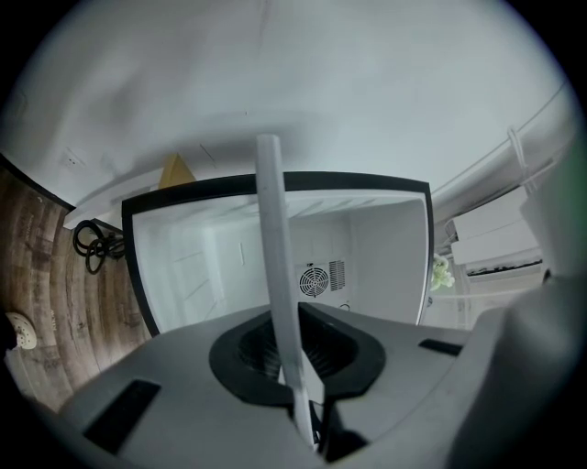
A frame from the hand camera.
In the actual world, point (305, 127) is how far from point (389, 159)? [cm] Answer: 37.3 cm
Estimate the depth separation of point (204, 167) relative to point (200, 121). [cm] Answer: 13.3 cm
Tell me: point (326, 128) or point (389, 159), which is nearer the camera? Answer: point (326, 128)
Does the camera see point (252, 178) at a greater distance than point (357, 266)? Answer: no
How much is the distance from point (204, 167) to point (326, 128)? [cm] Answer: 36.4 cm
Can you estimate how far point (200, 121) is from point (252, 178)? [cm] Answer: 28.3 cm
What's the depth to point (305, 127)? [cm] Answer: 29.8 cm
